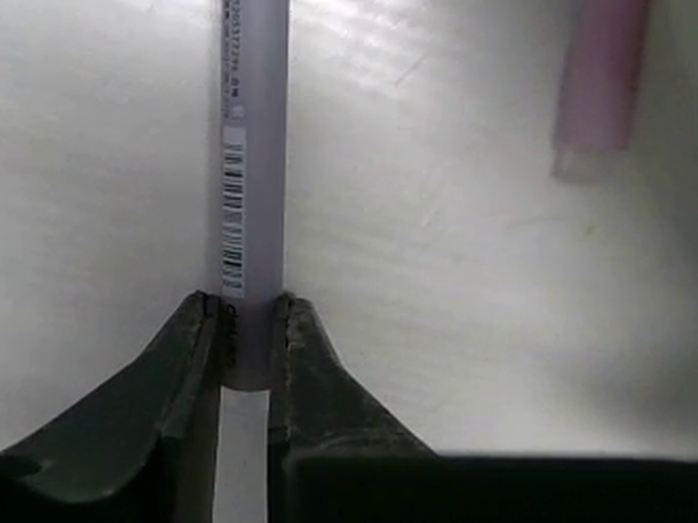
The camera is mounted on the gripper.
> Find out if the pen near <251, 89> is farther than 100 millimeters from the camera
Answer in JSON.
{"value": true}
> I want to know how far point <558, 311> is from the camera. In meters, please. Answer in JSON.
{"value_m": 0.159}
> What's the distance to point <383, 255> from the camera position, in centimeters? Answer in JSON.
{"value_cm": 15.2}
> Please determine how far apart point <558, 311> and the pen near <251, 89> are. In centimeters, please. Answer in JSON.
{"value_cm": 7.2}
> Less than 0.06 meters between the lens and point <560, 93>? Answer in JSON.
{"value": false}
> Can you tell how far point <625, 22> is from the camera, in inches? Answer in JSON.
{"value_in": 5.5}
